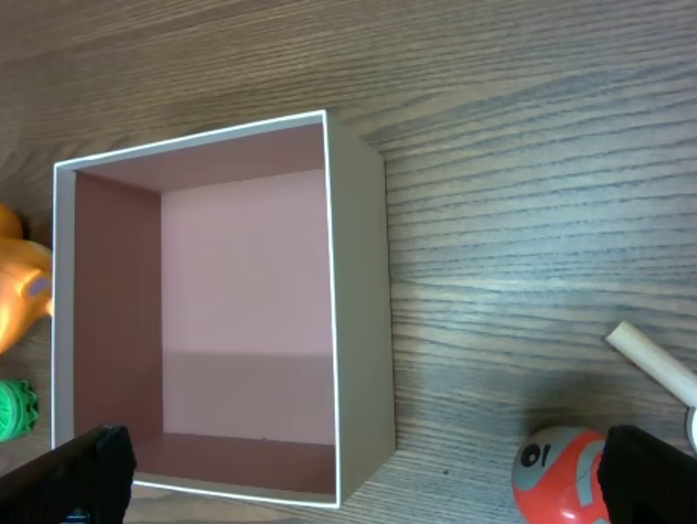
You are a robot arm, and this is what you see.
How far forward, along the gripper's axis, is the wooden stick from the tips of the jaws?
A) 9 cm
B) 5 cm
C) 3 cm
D) 14 cm
=> D
How far forward, along the gripper's axis, is the red ball toy from the tips of the jaws?
A) 27 cm
B) 17 cm
C) 10 cm
D) 44 cm
=> C
How far forward, along the gripper's axis, is the box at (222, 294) from the tips of the jaws?
A) 25 cm
B) 17 cm
=> A
What lateral offset do the fingertips have to make up to be aligned with the box?
A) right by 10 cm
B) left by 10 cm
=> B
To aim at the red ball toy, where should the TCP go, across and up or down?
A) left by 9 cm, down by 11 cm
B) right by 9 cm, down by 11 cm
C) left by 9 cm, up by 11 cm
D) right by 9 cm, up by 11 cm
=> B
How far should the hand move laterally to line up with the wooden stick?
A) left by 14 cm
B) right by 14 cm
=> B
